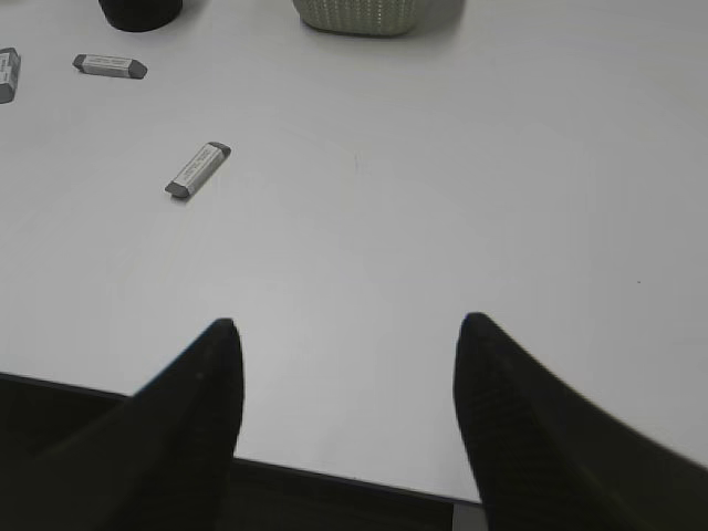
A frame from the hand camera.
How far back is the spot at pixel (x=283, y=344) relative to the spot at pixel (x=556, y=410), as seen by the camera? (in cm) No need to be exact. 28 centimetres more distance.
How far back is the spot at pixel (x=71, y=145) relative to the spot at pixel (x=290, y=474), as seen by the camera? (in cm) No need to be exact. 14 centimetres more distance.
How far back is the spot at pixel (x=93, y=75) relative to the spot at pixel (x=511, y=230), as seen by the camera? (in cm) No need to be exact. 10 centimetres more distance.
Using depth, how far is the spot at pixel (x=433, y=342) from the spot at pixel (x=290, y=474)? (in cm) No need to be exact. It's about 12 centimetres.
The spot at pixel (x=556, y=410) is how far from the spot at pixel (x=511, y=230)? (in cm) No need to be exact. About 33 centimetres apart.
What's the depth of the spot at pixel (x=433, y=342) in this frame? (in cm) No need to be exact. Roughly 36 centimetres.
